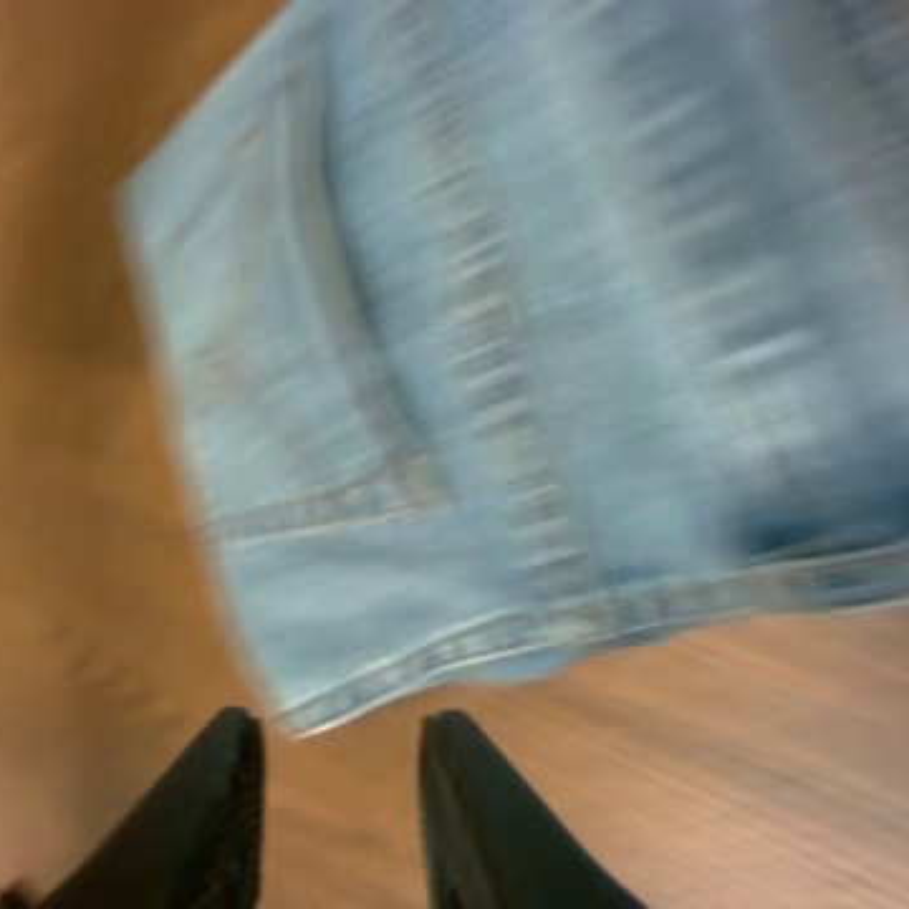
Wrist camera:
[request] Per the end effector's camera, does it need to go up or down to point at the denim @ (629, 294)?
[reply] up
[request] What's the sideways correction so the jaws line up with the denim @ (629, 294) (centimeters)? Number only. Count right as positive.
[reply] +5.8
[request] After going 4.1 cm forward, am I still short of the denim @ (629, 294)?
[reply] Yes
